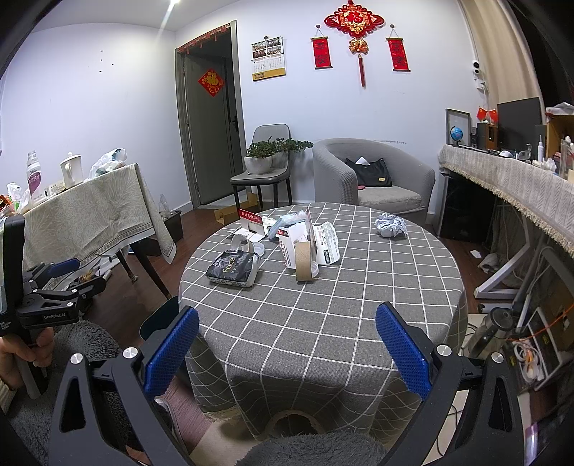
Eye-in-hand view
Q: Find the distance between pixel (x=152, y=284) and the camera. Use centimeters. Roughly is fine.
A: 118 cm
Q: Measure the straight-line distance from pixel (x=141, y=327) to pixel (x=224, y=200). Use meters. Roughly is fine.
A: 2.34 m
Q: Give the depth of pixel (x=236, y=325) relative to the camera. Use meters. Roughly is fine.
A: 0.24 m
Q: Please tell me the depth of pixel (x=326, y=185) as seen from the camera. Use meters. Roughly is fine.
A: 1.22 m
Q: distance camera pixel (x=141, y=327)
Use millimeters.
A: 514 mm
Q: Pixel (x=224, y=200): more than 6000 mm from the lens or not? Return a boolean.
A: False
